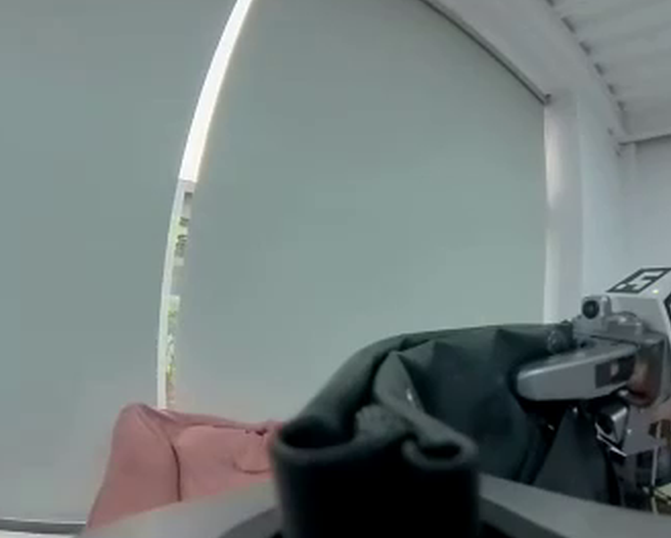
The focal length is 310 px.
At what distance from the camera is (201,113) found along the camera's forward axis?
77.9 cm

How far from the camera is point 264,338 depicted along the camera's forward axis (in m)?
0.810

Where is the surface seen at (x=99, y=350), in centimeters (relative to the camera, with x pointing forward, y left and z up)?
(63.2, 55.7, -17.1)

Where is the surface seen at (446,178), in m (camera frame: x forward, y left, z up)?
(1.149, -0.426, 0.362)

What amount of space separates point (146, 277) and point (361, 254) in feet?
1.939

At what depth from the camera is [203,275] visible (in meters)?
0.760

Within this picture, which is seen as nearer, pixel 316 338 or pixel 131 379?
pixel 131 379

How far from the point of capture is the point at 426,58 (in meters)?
1.154

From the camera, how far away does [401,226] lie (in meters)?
1.033

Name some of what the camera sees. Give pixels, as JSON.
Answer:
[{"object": "black backpack", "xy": [375, 477]}]

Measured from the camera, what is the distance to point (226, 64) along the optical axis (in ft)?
2.661

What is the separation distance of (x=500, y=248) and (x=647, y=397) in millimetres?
1236

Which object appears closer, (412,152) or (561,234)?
(412,152)

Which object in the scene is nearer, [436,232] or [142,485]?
[142,485]

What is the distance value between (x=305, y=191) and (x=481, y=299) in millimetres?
840

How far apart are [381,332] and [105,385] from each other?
0.778m

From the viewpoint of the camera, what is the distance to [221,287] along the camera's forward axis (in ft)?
2.547

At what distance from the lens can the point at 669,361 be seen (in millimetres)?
156
